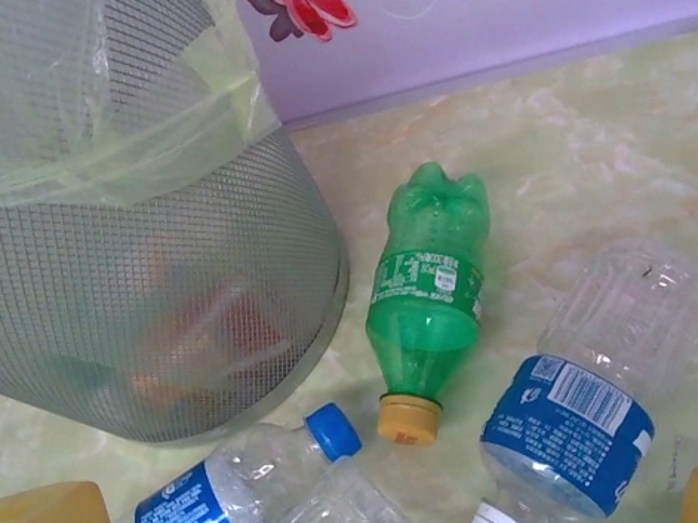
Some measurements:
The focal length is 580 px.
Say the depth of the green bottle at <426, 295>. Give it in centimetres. The green bottle at <426, 295> sits about 29.1 centimetres away.
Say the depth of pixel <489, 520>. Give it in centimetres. Pixel <489, 520> sits about 23.2 centimetres away.
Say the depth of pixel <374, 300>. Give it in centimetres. Pixel <374, 300> sits about 31.0 centimetres away.
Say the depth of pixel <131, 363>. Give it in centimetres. Pixel <131, 363> sits about 27.7 centimetres away.
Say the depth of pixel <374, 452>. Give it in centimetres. Pixel <374, 452> sits about 31.6 centimetres away.
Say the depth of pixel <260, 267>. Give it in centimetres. Pixel <260, 267> sits about 29.7 centimetres away.
